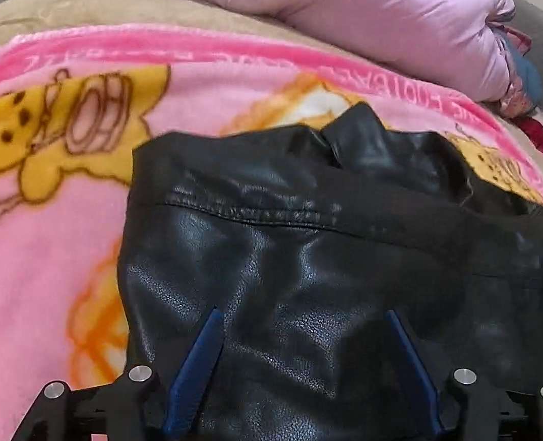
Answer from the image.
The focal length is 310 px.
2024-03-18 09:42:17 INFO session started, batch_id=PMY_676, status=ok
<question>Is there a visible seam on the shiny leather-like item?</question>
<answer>Yes, a stitched seam runs across it.</answer>
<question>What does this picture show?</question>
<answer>A shiny black leather-like item lies on a pink fabric with yellow cartoon prints, with a puffy lilac item behind it and gripper fingers at the bottom edge.</answer>
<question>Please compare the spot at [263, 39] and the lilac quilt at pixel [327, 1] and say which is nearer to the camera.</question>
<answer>spot at [263, 39]</answer>
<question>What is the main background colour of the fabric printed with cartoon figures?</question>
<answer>Pink</answer>
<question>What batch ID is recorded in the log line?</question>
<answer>PMY_676</answer>
